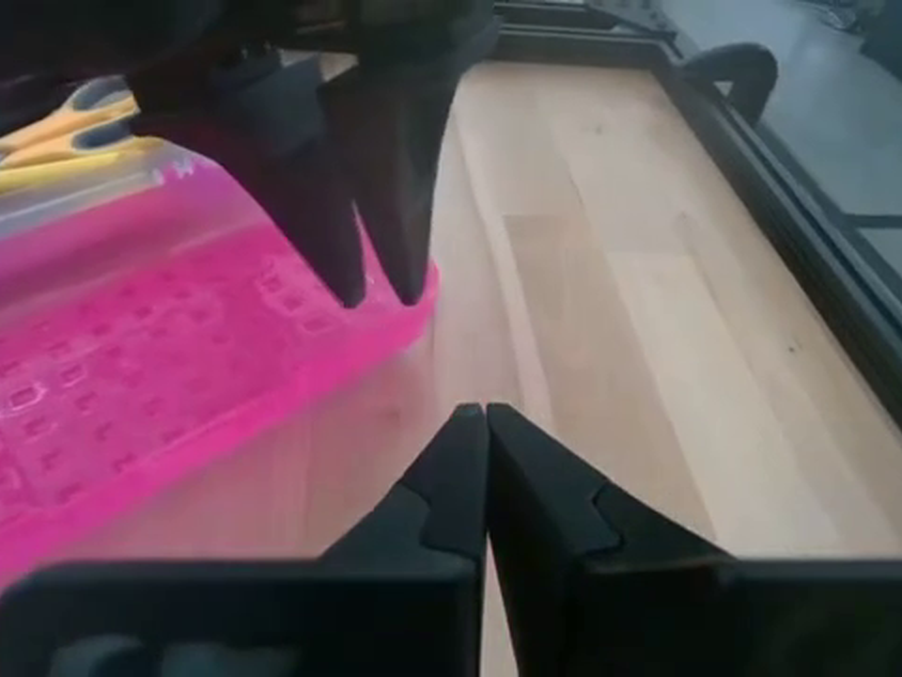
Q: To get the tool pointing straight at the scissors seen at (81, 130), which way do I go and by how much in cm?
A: Left by 17.7 cm, then up by 4.5 cm
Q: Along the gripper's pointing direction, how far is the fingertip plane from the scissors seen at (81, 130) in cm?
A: 20.6 cm
